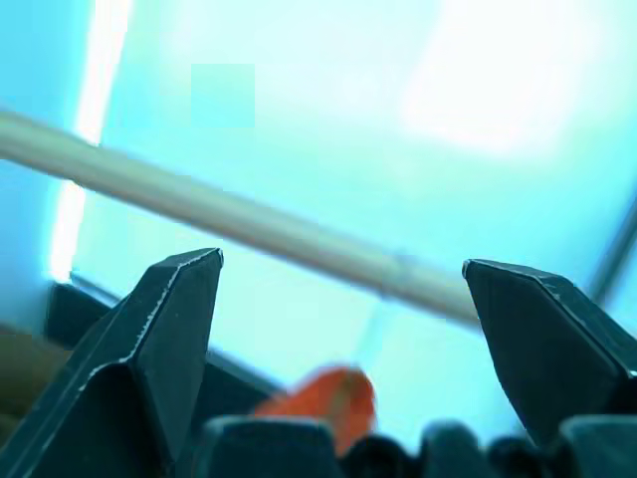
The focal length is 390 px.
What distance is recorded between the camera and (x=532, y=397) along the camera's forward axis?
7.7cm

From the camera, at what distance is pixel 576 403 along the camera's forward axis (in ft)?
0.217

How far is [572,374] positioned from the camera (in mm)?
66

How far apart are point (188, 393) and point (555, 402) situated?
68 mm

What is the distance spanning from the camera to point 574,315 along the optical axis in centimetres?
6.7

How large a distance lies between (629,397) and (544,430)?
0.064ft

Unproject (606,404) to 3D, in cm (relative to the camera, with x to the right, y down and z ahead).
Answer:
(4.6, 2.6, 6.1)

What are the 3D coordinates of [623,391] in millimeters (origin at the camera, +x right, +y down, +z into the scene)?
(47, 23, 59)

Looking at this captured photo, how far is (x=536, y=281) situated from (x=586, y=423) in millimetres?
30

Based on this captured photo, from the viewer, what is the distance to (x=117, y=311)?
0.219ft

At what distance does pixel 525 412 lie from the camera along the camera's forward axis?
0.261 ft

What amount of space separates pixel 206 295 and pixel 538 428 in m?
0.075

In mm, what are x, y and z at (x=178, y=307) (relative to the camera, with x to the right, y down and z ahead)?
(-25, 13, 72)

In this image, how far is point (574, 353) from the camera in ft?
0.215

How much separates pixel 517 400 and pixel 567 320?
0.083ft

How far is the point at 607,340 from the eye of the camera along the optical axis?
0.206ft

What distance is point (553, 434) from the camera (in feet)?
0.231
